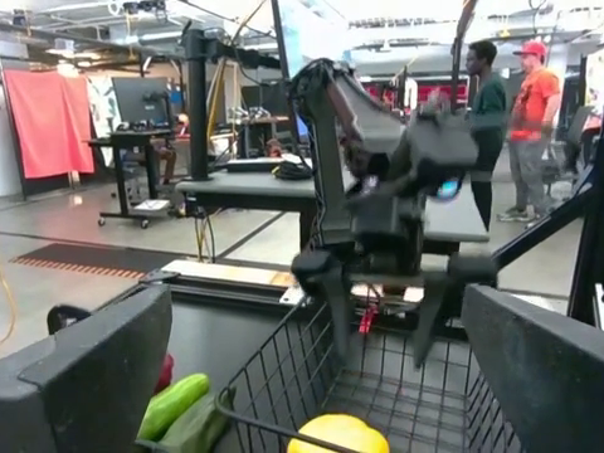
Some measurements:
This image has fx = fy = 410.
What depth would a depth sensor at the camera report for pixel <8, 82>?
[1] 263.1 centimeters
[2] 486.4 centimeters
[2]
In this image, which is closer: pixel <417, 395> or pixel <53, 117>?
[1] pixel <417, 395>
[2] pixel <53, 117>
[1]
I want to know how far pixel <321, 325> is from the camera.
[1] 66.0 centimeters
[2] 41.0 centimeters
[1]
Pixel <212, 103> or pixel <256, 132>, farther from camera?
[1] pixel <212, 103>
[2] pixel <256, 132>
[2]
